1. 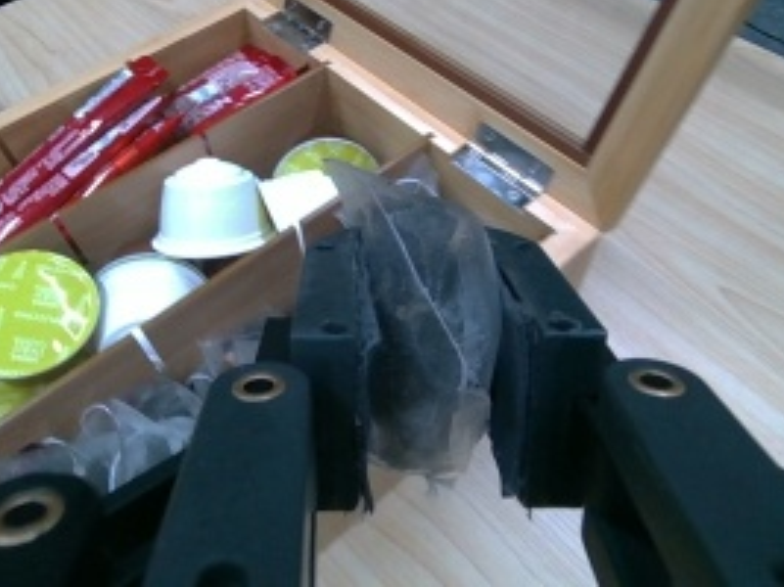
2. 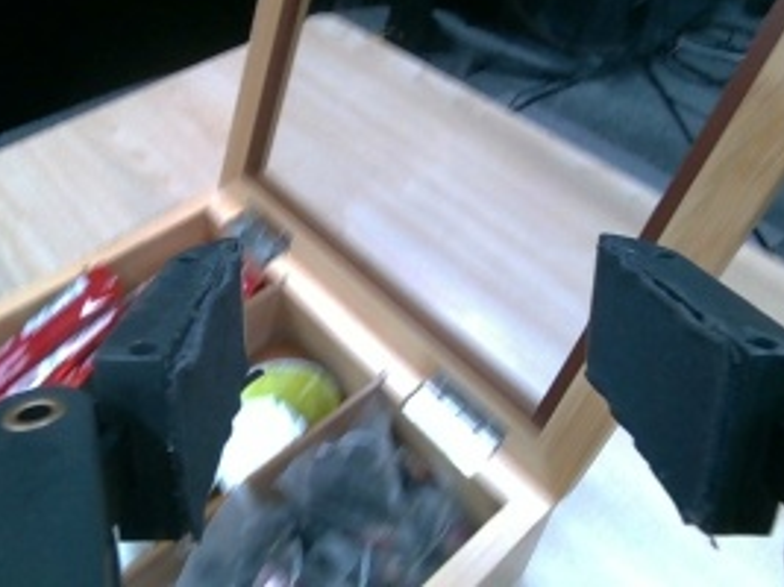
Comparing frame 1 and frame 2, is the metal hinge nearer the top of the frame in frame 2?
no
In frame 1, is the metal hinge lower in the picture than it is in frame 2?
no
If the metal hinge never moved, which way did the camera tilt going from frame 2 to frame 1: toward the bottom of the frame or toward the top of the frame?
toward the bottom of the frame
